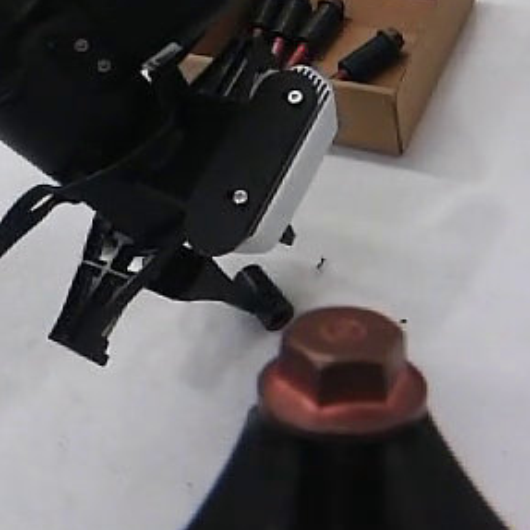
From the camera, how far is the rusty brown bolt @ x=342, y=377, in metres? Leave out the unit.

0.09

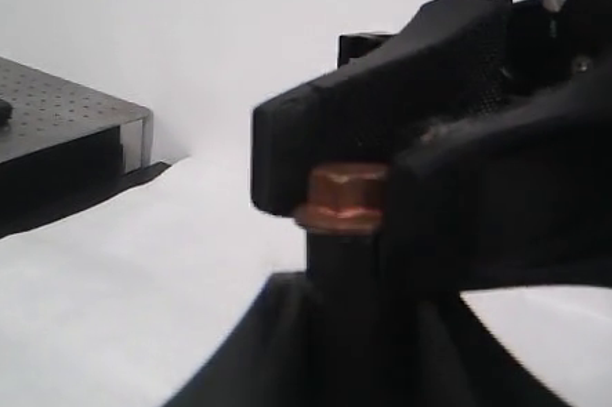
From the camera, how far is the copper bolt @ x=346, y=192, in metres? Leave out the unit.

0.10

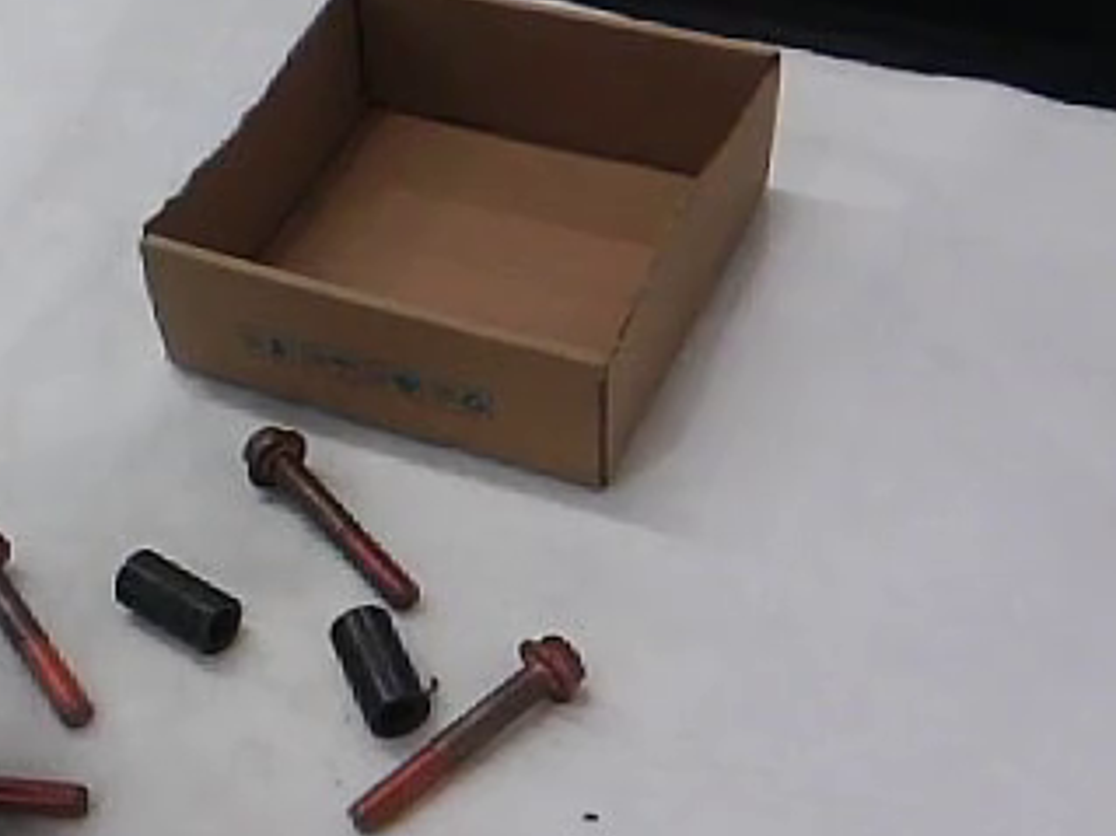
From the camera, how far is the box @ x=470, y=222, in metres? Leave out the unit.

0.56

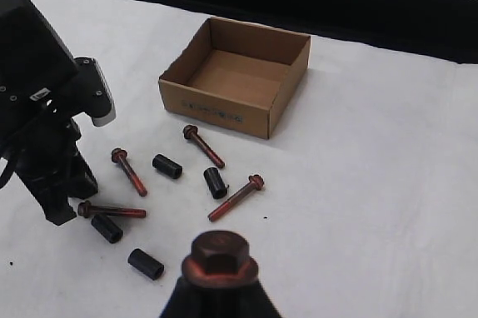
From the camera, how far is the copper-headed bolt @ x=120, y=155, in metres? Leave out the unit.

0.49

